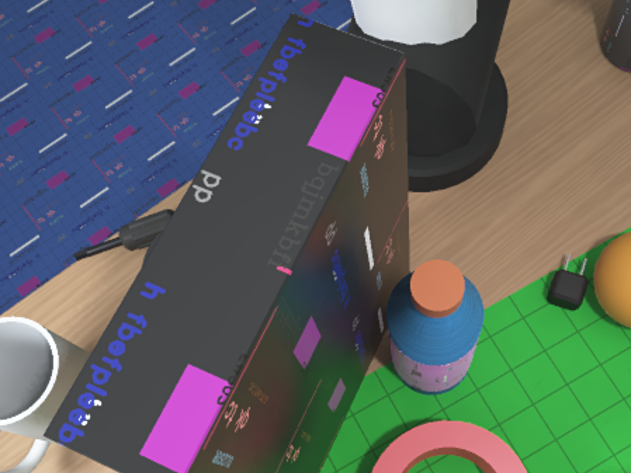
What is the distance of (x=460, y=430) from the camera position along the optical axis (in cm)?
47.0

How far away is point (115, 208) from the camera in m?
1.439

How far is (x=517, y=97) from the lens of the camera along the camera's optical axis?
62.2 centimetres

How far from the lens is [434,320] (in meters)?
0.404

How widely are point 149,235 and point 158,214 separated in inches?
0.72

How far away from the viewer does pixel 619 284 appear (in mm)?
486

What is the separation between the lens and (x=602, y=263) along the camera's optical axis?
0.505m

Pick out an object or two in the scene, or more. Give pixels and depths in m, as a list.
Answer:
- screwdriver (132, 235): 0.592 m
- mug (11, 385): 0.528 m
- bottle (433, 327): 0.407 m

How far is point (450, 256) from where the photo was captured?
57.3 centimetres

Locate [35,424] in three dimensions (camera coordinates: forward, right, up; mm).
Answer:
(466, -174, -119)

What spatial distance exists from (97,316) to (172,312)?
1.107ft

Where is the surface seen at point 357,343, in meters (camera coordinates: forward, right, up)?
(0.462, 0.027, -0.069)

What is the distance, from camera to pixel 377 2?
1.465ft
